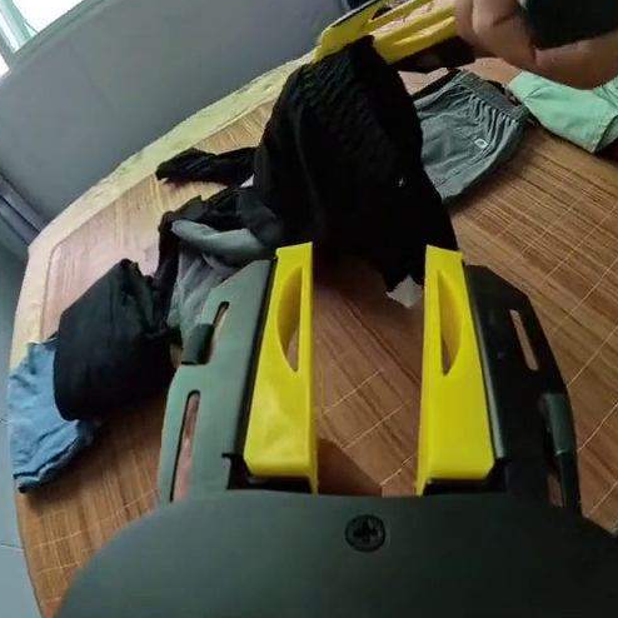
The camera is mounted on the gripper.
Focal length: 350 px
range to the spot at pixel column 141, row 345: 41.5 cm
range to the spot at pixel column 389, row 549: 4.8 cm
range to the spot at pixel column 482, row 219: 42.8 cm
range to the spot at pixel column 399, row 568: 4.6 cm
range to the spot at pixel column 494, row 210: 42.9 cm
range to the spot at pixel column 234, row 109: 85.3 cm
